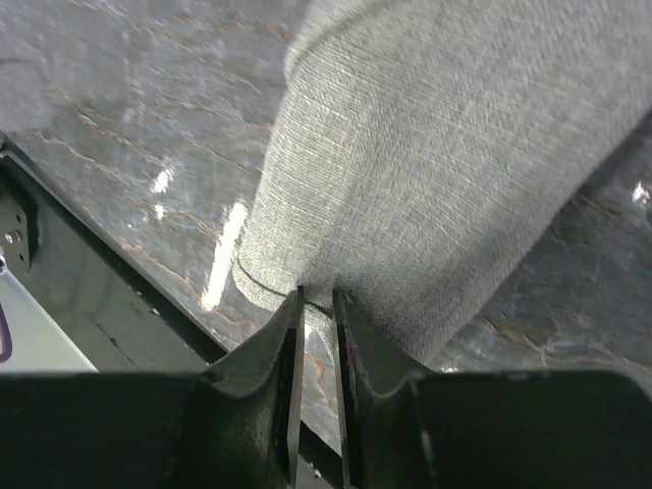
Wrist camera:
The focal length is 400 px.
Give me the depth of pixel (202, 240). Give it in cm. 20.0 centimeters
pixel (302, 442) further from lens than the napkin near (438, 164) Yes
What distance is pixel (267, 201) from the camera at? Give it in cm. 16.1 centimeters
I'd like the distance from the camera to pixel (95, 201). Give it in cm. 24.5 centimeters
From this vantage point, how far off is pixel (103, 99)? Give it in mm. 206 millimeters
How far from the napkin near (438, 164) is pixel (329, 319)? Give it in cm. 7.5 centimeters
